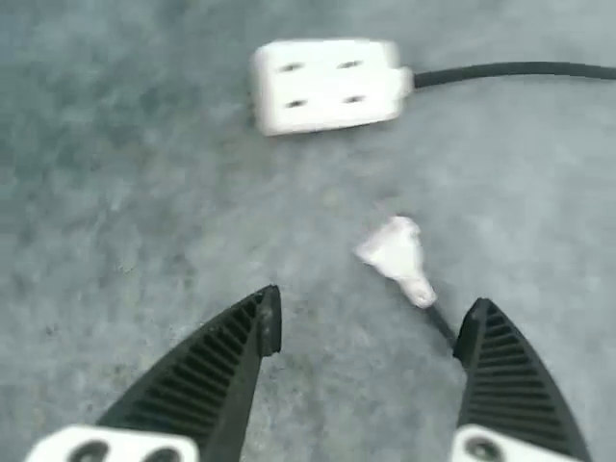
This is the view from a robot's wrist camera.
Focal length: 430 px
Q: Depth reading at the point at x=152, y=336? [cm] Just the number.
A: 16.2
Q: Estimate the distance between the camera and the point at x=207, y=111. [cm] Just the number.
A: 16.0
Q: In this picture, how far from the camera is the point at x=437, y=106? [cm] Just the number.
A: 18.4
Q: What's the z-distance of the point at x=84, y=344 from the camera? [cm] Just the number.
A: 15.6
